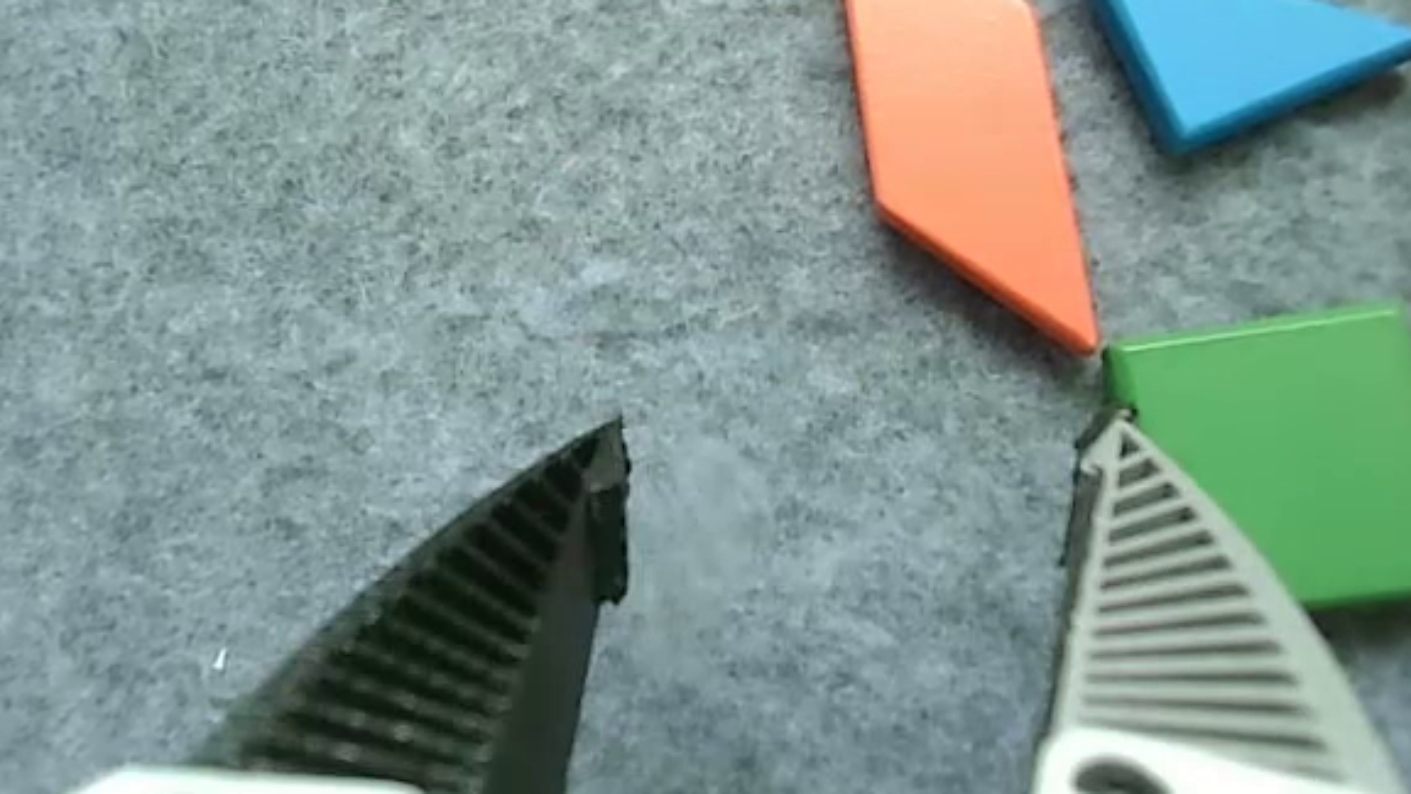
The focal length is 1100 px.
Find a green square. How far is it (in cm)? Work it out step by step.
Position in the image: (1314, 439)
Edge pixels: (1266, 319), (1309, 605)
Span in the image = sqrt((1309 - 1266)**2 + (605 - 319)**2) = 289 px
Physical span ~ 3.4 cm
Depth = focal length * physical span / span in the image = 1100 * 3.4 / 289 = 12.9 cm
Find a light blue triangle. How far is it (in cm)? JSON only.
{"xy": [1230, 33], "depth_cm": 14.5}
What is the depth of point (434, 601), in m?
0.10
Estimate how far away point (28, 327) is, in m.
0.18
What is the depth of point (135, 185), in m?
0.18
